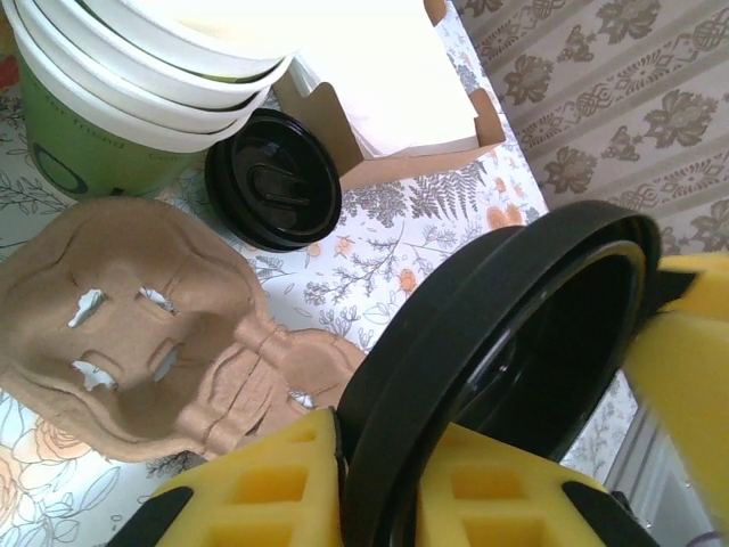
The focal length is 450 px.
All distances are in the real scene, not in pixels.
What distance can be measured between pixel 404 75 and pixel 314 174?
148 millimetres

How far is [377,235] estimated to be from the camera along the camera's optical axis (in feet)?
1.204

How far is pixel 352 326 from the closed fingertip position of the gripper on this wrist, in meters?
0.230

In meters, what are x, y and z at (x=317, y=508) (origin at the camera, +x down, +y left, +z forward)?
(0.031, 0.007, 0.059)

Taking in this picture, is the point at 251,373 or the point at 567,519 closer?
the point at 567,519

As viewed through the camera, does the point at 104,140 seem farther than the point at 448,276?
Yes

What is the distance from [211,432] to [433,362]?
175 millimetres

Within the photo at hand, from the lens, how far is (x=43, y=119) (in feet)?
0.556

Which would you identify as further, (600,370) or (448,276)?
(600,370)

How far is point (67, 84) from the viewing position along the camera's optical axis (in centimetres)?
13.9

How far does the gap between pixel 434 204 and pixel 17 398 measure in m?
0.350

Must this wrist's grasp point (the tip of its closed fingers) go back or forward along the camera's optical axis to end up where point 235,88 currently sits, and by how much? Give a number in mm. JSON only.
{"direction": "forward", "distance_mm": 48}

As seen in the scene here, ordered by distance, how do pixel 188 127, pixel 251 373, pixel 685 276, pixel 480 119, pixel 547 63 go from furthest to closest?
1. pixel 547 63
2. pixel 480 119
3. pixel 251 373
4. pixel 188 127
5. pixel 685 276

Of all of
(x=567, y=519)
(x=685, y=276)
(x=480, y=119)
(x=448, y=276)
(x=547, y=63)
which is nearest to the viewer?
(x=567, y=519)

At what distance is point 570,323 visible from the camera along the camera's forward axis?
11.2 centimetres

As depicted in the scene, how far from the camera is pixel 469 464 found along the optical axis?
0.070 metres

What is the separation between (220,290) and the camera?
23.0 centimetres

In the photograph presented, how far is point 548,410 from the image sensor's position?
0.127m

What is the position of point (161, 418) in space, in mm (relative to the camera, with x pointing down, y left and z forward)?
(65, 94, 199)

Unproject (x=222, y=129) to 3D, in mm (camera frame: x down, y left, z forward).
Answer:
(-55, 56, 168)

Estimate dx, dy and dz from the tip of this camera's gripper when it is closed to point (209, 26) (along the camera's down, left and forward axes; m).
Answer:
(-0.103, 0.046, 0.029)

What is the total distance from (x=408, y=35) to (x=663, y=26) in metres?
0.323

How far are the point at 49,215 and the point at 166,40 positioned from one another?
0.151 meters

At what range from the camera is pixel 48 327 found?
198mm

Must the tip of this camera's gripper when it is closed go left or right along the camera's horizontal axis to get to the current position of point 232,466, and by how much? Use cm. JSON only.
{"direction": "left", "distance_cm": 2.3}

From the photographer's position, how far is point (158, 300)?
0.241 meters

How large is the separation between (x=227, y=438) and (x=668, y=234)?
590 millimetres
